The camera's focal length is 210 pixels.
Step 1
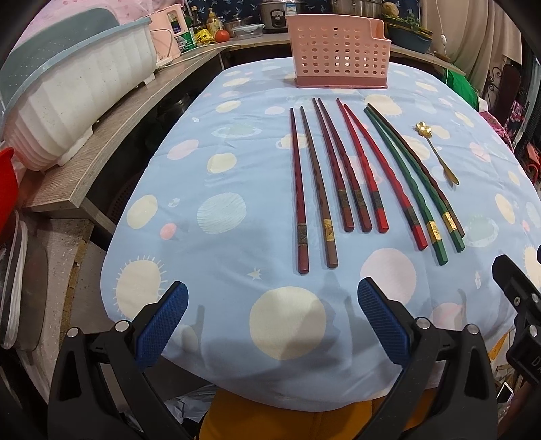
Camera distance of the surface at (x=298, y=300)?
About 5.4 inches
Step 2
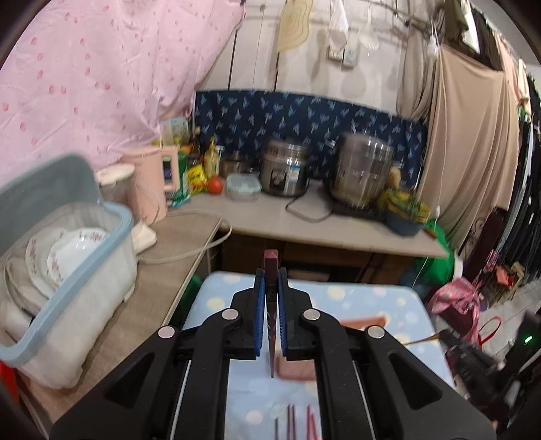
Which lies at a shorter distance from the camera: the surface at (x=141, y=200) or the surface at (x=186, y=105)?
The surface at (x=141, y=200)
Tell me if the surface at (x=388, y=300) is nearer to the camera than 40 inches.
Yes
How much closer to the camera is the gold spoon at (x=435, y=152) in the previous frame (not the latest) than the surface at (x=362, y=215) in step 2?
28.0 inches
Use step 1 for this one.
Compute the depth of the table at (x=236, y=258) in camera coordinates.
About 6.4 inches
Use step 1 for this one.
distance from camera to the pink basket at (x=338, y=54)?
About 10.1 inches
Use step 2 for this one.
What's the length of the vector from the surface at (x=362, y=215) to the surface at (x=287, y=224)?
About 14.9 inches
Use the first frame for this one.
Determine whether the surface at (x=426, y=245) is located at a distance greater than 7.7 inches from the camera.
No
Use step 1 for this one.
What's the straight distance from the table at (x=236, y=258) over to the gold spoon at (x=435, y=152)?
About 10.6 inches
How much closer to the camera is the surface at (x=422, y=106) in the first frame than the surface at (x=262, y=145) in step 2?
36.3 inches
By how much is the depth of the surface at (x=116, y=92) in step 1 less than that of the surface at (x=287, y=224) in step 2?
20.6 inches
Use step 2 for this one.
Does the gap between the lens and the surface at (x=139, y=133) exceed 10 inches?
Yes
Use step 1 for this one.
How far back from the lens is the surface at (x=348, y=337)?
About 4.6 inches
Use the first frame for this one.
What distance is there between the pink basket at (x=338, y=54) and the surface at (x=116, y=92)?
About 16.6 inches
